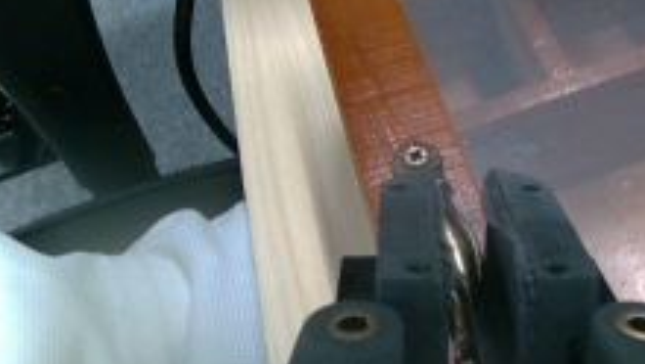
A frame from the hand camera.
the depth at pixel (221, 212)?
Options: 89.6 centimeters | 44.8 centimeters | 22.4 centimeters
44.8 centimeters

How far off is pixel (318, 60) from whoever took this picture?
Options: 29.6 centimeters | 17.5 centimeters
29.6 centimeters

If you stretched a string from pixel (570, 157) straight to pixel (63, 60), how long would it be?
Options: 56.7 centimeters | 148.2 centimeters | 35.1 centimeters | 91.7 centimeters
35.1 centimeters

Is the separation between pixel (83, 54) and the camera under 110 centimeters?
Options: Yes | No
Yes

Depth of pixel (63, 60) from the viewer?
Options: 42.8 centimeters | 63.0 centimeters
42.8 centimeters

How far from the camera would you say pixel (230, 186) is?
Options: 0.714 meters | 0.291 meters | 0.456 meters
0.456 meters

